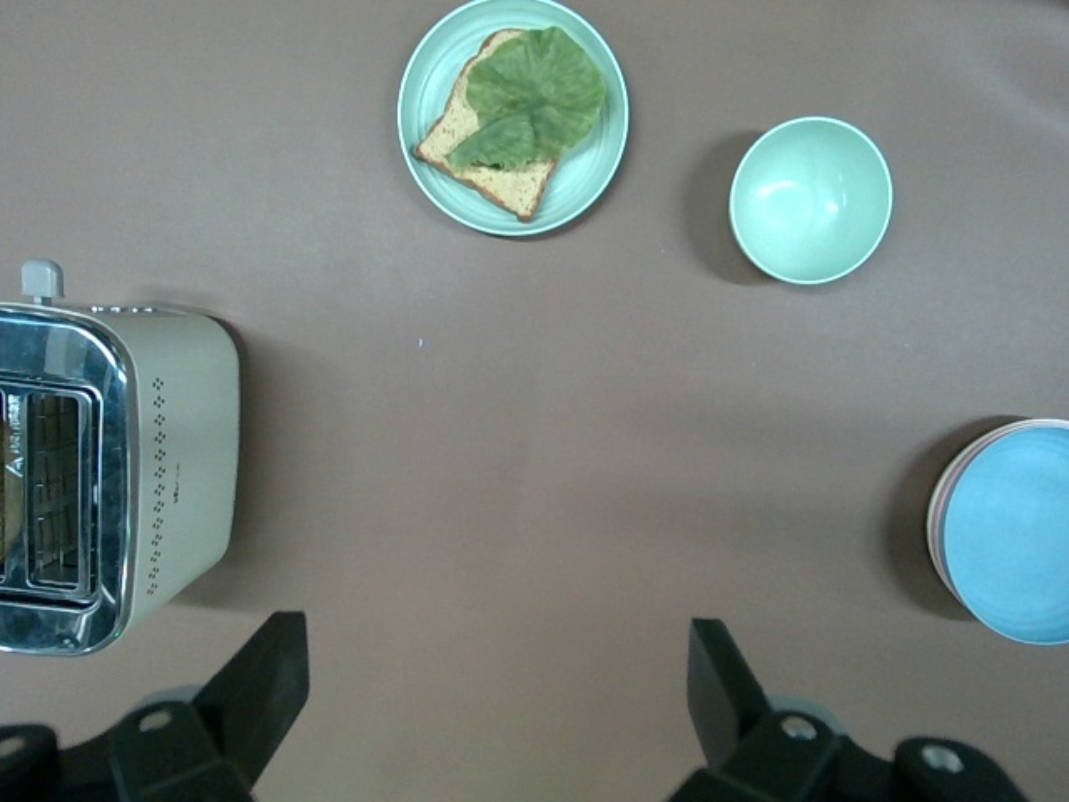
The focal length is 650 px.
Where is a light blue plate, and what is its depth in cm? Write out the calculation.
Position in the image: (585, 174)
Opposite edges: (398, 118), (628, 118)
Apparent size = 628 - 398 = 230 px
Actual size ≈ 20.1 cm
Distance = focal length · actual size / apparent size = 650 · 20.1 / 230 = 56.8 cm
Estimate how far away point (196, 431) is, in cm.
52.9
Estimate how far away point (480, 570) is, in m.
0.637
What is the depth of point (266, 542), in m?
0.636
